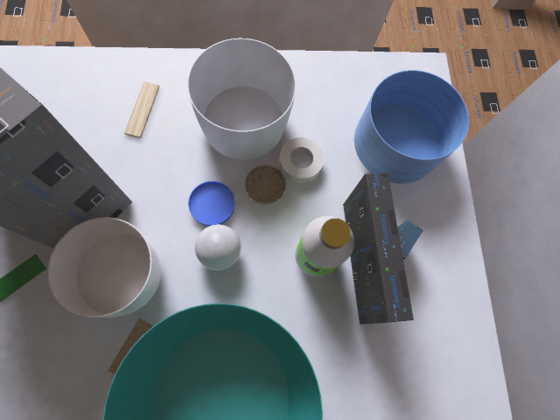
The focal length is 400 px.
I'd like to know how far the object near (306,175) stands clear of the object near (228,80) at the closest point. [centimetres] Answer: 1.0cm
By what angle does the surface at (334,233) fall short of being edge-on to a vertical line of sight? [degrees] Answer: 90°
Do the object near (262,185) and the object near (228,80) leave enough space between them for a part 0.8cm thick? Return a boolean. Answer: True
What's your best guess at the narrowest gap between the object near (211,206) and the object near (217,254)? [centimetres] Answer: 1.1cm
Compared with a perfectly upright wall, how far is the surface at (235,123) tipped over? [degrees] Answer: 90°
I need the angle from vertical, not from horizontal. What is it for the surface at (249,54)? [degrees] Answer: 2°
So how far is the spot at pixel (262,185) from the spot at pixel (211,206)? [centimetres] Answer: 7.5cm
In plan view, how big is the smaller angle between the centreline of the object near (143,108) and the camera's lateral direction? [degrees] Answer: 77°
